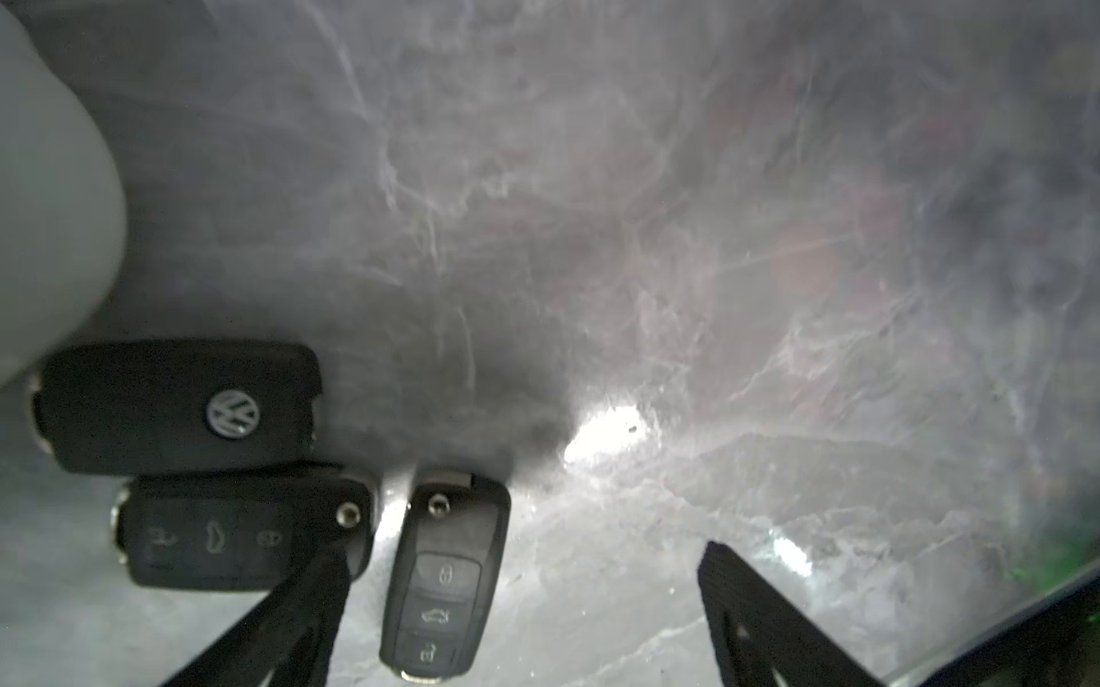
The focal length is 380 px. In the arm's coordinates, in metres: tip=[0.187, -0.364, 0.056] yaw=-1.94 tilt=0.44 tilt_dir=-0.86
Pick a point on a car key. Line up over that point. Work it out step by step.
Car key: at (460, 506)
Going straight down, the gripper lands at: (512, 502)
Error right in the image ≈ -0.016 m
Error up in the image ≈ 0.001 m
Image right, in the arm's axes = (cos(yaw), sin(yaw)) = (cos(-1.94), sin(-1.94)) = (-0.361, -0.933)
Image up, in the arm's axes = (-sin(yaw), cos(yaw)) = (0.933, -0.361)
Move = error right × image right + error up × image up = -0.016 × (-0.361, -0.933) + 0.001 × (0.933, -0.361) = (0.007, 0.015) m
Target = tip + move = (0.187, -0.364) + (0.007, 0.015) = (0.194, -0.349) m
Length of the move = √(0.007² + 0.015²) = 0.017 m
Lined up already (within 0.02 m)? 0.017 < 0.02, so yes
